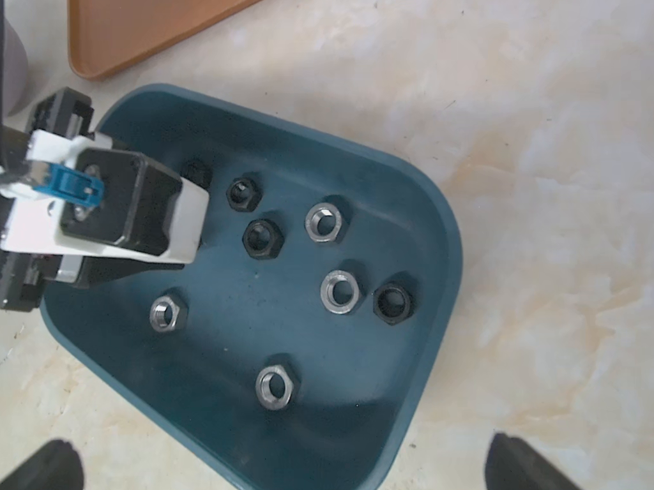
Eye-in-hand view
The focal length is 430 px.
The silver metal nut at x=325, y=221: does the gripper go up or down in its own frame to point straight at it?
down
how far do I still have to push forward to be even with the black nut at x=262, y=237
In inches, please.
7.2
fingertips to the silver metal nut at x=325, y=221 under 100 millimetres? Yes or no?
no
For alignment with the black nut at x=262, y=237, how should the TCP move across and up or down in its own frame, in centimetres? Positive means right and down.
(-1.8, 6.1)
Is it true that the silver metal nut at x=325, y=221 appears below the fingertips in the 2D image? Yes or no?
no
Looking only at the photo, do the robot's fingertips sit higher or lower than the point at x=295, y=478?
higher
